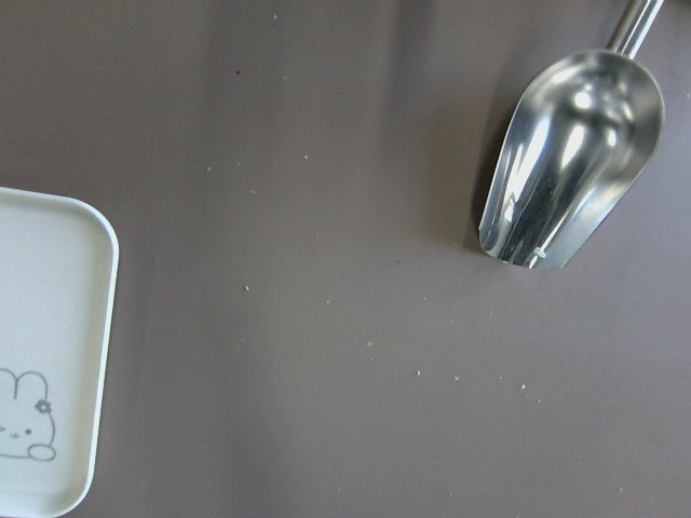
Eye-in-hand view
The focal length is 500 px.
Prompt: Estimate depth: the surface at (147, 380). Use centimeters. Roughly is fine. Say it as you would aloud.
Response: Thirty-five centimetres

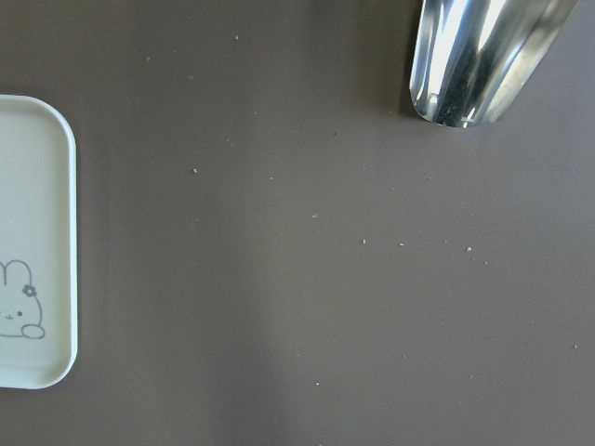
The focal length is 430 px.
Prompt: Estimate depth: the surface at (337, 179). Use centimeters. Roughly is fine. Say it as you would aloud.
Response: Thirty-two centimetres

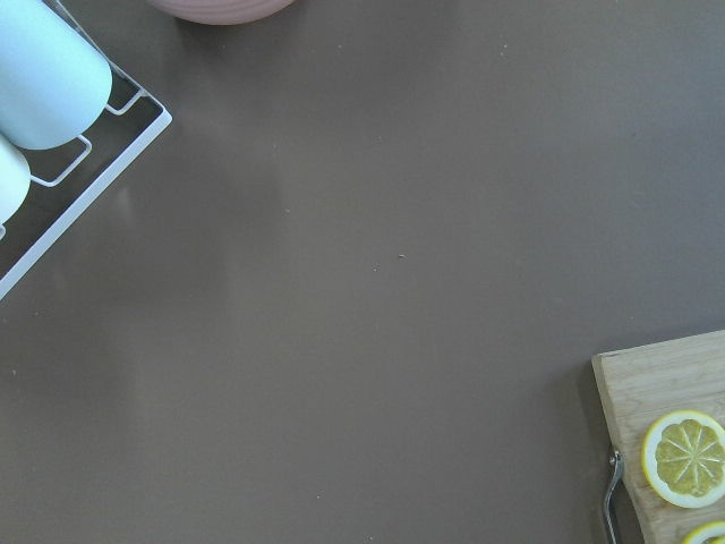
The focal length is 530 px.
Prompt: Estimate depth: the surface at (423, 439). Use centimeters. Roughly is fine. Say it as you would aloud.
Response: Thirty-six centimetres

